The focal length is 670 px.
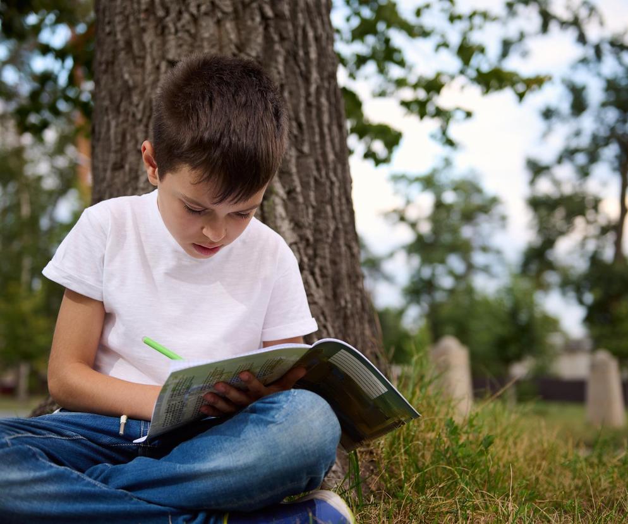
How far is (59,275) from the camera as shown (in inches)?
75.2

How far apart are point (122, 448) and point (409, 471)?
1.08 meters

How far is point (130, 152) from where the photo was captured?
3004 mm

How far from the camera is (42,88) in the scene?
18.4 feet

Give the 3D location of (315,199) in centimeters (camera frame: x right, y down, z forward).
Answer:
(1, -28, 298)

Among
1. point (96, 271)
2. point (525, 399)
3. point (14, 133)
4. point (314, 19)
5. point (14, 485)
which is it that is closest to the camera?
point (14, 485)

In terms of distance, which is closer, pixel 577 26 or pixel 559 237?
pixel 577 26

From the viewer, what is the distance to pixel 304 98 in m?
3.05

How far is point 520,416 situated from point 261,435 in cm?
258

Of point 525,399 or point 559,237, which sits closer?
point 525,399

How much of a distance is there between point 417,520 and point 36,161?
2351 centimetres

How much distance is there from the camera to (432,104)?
15.8 feet

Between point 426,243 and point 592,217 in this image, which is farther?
point 426,243

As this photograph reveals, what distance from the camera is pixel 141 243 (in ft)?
6.84

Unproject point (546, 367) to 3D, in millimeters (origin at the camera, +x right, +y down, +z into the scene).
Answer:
(6680, 3018, 19125)

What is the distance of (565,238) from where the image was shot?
24.3 meters

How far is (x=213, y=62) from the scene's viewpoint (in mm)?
2000

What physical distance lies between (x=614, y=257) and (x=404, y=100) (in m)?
20.1

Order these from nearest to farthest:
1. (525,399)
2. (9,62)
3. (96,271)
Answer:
(96,271) < (525,399) < (9,62)

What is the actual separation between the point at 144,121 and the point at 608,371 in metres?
9.87

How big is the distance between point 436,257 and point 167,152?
1121 inches

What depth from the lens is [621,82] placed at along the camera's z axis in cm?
2078

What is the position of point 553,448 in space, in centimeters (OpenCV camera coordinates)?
(120, 94, 335)
